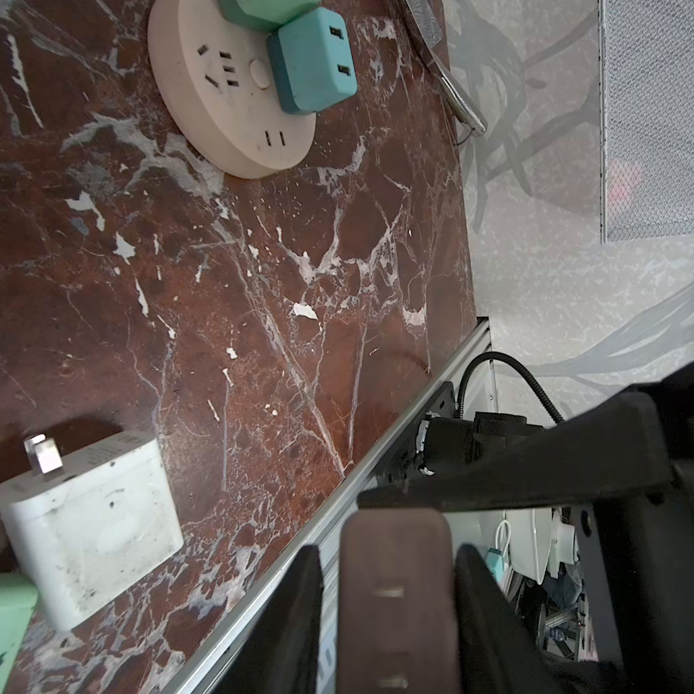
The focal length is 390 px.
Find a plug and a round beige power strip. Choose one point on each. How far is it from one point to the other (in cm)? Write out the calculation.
Plug: pixel (309, 44), depth ~ 22.5 cm
Round beige power strip: pixel (212, 70), depth ~ 20.9 cm
Offset across the image ~ 5.4 cm
Depth offset = 22.5 - 20.9 = 1.6 cm
Distance = sqrt(offset across the image**2 + depth offset**2) = sqrt(5.4**2 + 1.6**2) = 5.6 cm
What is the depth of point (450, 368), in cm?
56.6
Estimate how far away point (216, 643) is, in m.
0.248
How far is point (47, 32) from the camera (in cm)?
17.2
